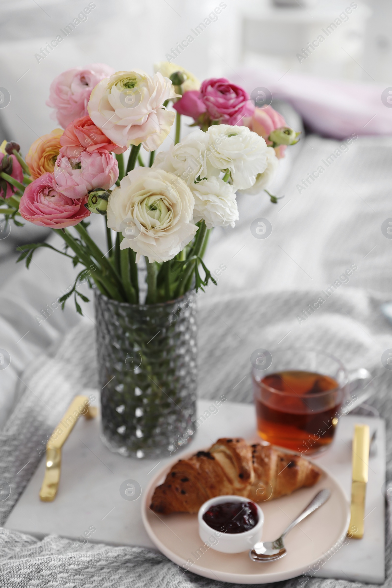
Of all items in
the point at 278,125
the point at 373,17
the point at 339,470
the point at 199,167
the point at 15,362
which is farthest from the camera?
the point at 373,17

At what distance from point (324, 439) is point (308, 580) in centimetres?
19

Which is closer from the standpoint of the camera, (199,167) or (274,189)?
(199,167)

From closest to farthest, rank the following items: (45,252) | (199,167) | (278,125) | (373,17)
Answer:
(199,167) → (278,125) → (45,252) → (373,17)

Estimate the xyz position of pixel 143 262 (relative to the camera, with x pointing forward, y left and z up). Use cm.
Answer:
(65, 6, 4)

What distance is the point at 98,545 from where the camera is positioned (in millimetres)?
592

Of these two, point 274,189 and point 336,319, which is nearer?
point 336,319

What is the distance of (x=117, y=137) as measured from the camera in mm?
457

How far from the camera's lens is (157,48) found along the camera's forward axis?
180 cm

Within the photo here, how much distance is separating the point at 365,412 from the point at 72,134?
0.59 m

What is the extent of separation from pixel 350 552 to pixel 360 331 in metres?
0.45

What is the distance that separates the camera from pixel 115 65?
1.55 meters

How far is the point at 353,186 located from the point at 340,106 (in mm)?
444

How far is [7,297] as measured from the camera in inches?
38.7

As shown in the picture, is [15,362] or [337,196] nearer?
[15,362]

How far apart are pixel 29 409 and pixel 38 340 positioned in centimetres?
22

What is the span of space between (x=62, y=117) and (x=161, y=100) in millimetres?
134

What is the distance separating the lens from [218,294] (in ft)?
3.67

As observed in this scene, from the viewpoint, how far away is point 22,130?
1299mm

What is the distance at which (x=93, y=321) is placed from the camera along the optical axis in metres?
1.05

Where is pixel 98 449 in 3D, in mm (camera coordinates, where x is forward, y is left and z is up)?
(740, 130, -206)

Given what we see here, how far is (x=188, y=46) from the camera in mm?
2527

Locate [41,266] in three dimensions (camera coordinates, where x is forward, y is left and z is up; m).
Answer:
(1.08, 0.30, 0.05)
